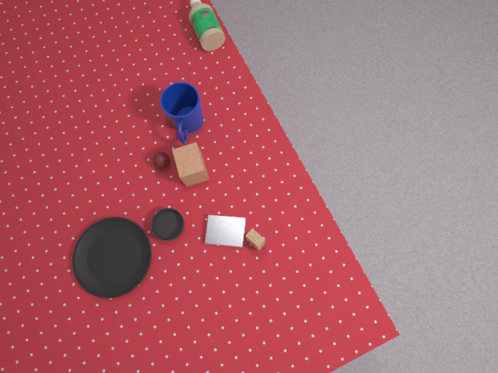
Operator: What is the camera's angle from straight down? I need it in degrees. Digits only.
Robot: 15
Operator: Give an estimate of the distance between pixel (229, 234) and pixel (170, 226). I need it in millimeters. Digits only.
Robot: 149
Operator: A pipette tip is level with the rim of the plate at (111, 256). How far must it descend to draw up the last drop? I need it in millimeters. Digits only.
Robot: 12
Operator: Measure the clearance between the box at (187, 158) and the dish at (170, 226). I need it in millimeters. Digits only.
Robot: 66
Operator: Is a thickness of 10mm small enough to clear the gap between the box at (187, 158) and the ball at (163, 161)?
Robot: Yes
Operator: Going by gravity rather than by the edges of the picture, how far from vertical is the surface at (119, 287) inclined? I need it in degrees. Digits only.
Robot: 71
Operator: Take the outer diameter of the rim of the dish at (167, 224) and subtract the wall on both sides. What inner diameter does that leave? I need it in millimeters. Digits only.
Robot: 76
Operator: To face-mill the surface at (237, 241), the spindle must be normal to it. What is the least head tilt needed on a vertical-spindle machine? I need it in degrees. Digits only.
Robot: 0
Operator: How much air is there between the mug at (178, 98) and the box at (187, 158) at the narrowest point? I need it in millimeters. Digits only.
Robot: 19
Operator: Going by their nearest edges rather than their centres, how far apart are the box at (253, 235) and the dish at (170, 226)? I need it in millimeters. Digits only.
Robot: 154
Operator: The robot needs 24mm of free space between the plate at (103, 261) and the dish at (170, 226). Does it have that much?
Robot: No
